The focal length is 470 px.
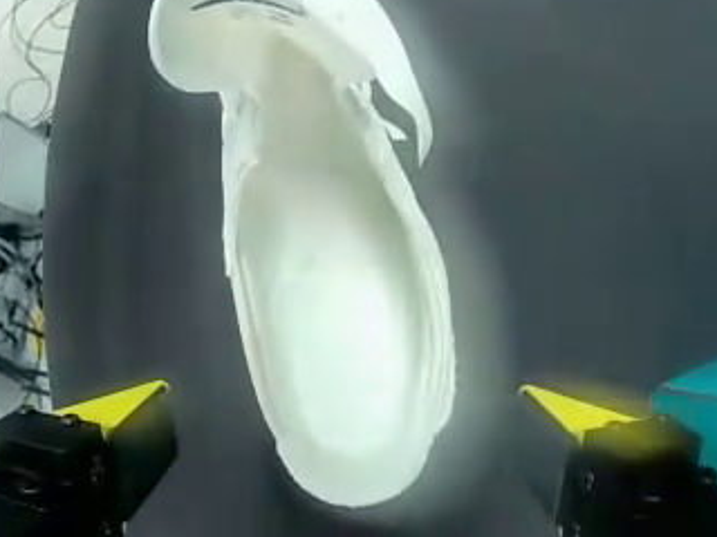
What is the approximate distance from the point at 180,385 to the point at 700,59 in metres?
0.43

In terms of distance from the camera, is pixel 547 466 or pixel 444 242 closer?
pixel 547 466

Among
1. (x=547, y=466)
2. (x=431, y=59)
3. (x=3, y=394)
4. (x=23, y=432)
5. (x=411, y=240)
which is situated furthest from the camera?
(x=3, y=394)

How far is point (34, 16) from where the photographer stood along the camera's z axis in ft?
3.87

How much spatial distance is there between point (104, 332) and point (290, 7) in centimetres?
23.3

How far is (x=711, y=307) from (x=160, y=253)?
0.35m

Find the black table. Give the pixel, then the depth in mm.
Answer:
[610,108], 263 mm

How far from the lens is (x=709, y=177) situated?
254 mm

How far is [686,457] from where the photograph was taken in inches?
2.57

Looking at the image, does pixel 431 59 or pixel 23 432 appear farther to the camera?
pixel 431 59

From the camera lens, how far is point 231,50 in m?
0.12

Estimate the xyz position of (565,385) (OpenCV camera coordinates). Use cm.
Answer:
(11.6, 6.8, 24.4)

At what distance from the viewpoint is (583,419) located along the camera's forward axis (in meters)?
0.08

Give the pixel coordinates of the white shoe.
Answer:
(321, 240)

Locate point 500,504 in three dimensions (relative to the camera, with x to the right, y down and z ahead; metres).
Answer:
(0.080, 0.136, 0.238)

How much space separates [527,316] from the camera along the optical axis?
250 millimetres

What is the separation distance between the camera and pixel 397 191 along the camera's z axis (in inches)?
6.24

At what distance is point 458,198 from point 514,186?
0.03 meters

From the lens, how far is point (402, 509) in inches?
9.47
